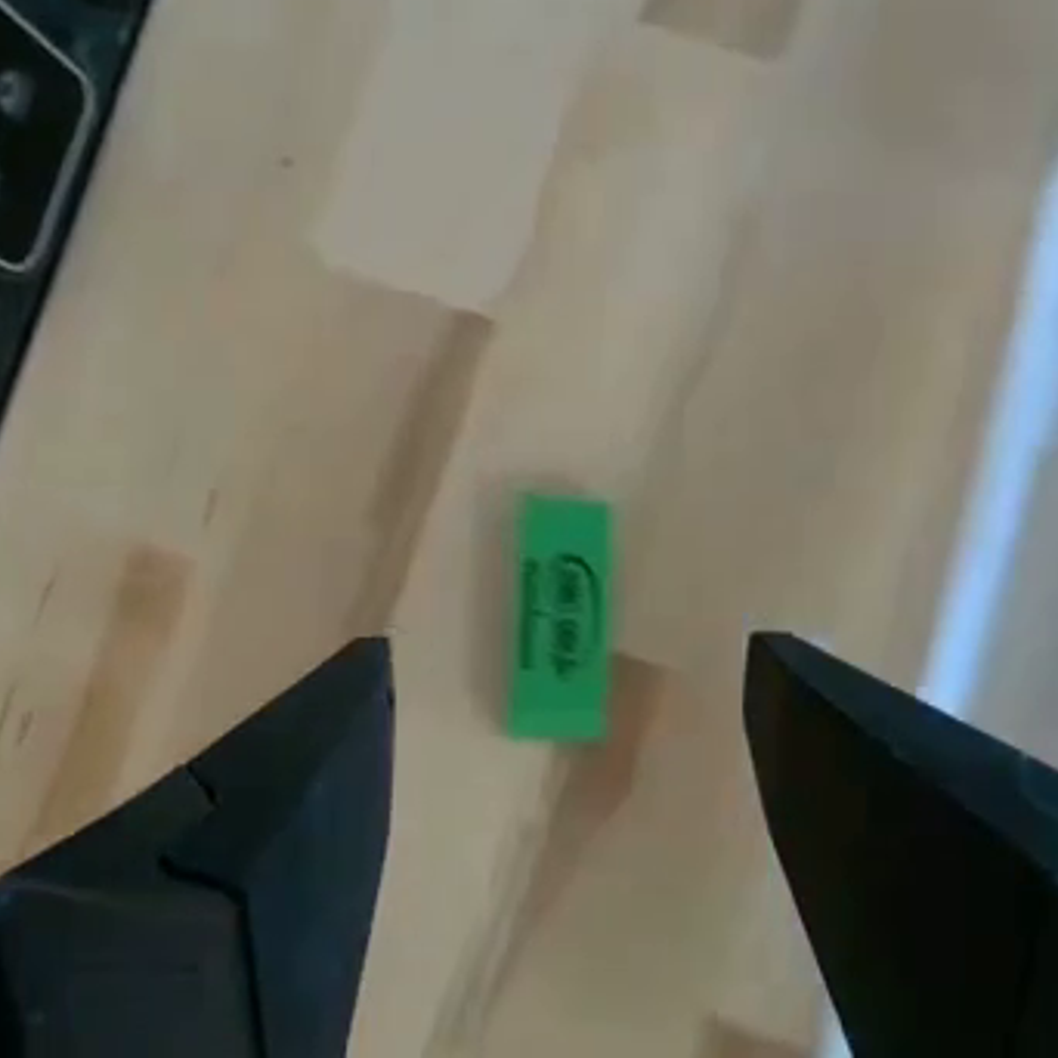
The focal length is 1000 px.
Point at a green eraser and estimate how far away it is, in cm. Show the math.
Pixel: (564, 645)
Edges: (557, 736), (568, 498)
Span in the image = sqrt((568 - 557)**2 + (736 - 498)**2) = 238 px
Real span ~ 4.8 cm
Distance = focal length * real span / span in the image = 1000 * 4.8 / 238 = 20.2 cm
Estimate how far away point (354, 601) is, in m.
0.207
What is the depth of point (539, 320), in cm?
20.6
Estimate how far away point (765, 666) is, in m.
0.100
